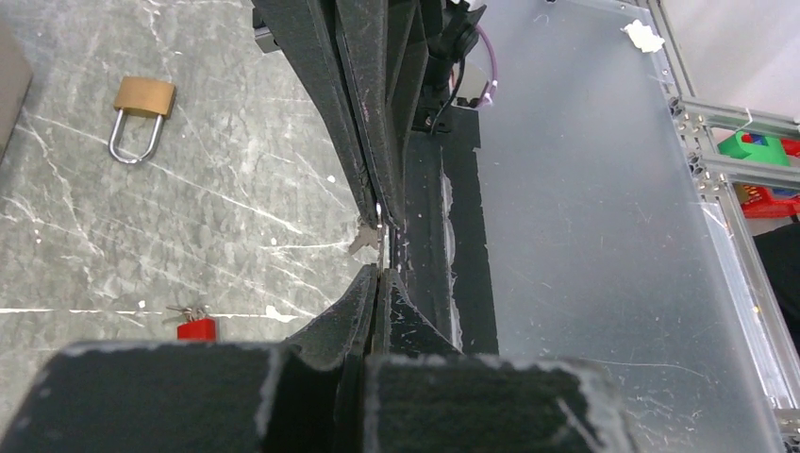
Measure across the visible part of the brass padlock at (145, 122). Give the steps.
Actual size ≈ 5.3 cm
Edges: (117, 114), (162, 127)
Size in pixels = sqrt((162 - 117)^2 + (127 - 114)^2) = 47 px
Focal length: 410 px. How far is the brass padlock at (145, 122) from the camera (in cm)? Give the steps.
Distance = focal length * actual size / size in pixels = 410 * 5.3 / 47 = 46.2 cm
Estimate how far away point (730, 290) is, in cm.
59.5
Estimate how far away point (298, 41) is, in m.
0.12
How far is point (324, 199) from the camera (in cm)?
49.7
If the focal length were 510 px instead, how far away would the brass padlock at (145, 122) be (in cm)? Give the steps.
Distance = focal length * actual size / size in pixels = 510 * 5.3 / 47 = 57.5 cm
